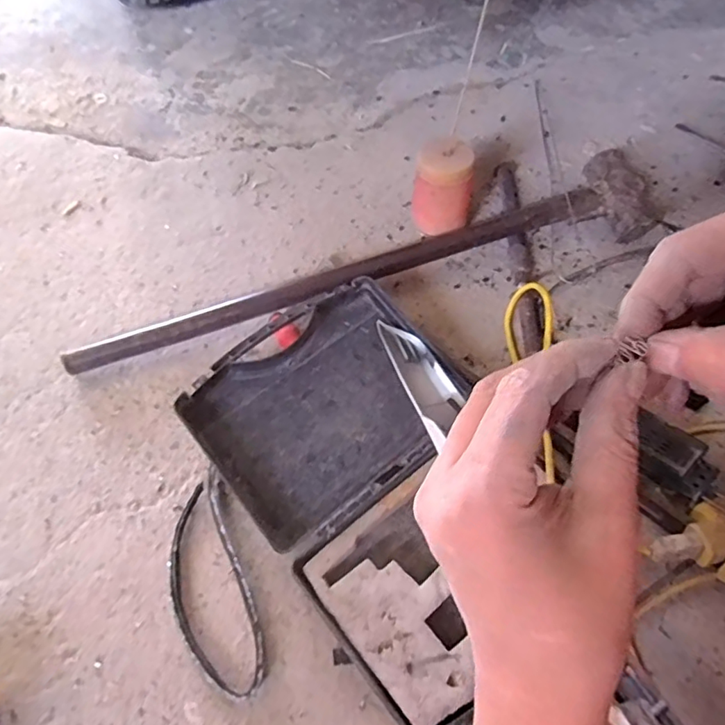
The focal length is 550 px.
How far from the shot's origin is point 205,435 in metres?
0.635

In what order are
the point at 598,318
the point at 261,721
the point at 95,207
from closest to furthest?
the point at 261,721, the point at 598,318, the point at 95,207

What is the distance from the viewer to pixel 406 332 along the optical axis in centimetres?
70.4

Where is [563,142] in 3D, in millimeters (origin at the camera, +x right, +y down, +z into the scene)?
(351, -385, 957)

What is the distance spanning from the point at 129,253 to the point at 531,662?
85.3cm

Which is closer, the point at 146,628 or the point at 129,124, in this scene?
the point at 146,628

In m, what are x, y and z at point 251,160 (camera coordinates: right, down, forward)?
(-0.198, -0.359, 0.971)

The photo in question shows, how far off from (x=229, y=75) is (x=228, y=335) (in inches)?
25.36

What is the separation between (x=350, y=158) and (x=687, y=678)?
868 mm

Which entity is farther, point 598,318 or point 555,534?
point 598,318

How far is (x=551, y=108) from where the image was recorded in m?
1.003

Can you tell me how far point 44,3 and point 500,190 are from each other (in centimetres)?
117.1

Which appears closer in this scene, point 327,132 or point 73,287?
point 73,287

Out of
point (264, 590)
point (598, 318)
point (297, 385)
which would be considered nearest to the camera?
point (264, 590)

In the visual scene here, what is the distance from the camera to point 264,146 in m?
1.003

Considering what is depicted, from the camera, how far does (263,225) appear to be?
2.930ft

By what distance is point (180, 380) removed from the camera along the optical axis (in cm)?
74.3

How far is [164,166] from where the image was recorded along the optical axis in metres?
0.978

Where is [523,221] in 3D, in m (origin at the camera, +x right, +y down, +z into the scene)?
(0.238, -0.208, 0.809)

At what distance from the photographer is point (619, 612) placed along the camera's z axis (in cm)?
18.1

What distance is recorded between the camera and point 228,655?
0.564 metres

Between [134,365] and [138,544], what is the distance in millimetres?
251

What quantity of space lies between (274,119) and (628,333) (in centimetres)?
98.8
